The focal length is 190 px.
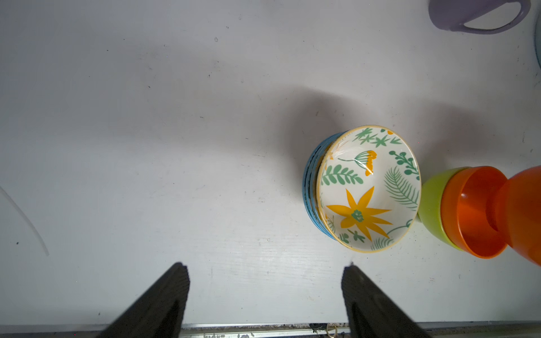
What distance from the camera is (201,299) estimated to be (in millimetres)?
241

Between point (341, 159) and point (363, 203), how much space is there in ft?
0.195

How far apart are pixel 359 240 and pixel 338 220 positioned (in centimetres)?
2.9

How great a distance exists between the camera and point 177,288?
0.085 m

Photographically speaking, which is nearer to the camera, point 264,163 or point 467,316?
point 264,163

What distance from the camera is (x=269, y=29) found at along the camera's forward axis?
26.8cm

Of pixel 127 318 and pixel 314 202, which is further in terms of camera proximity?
pixel 314 202

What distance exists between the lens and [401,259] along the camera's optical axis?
309 millimetres

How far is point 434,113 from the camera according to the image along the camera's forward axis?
1.083 ft

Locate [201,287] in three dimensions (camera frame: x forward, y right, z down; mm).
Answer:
(241, -84, 145)

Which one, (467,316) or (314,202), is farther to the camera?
(467,316)

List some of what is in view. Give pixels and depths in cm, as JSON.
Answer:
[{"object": "lime green bowl", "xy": [430, 204], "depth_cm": 27.4}]

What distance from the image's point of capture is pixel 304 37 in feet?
0.917

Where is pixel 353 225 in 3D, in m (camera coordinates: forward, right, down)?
(0.219, 0.100, 0.065)

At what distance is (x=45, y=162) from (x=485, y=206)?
546 millimetres

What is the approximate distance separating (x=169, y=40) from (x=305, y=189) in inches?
9.48

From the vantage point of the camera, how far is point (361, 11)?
0.993 feet

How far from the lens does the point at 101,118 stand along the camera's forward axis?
0.221 meters
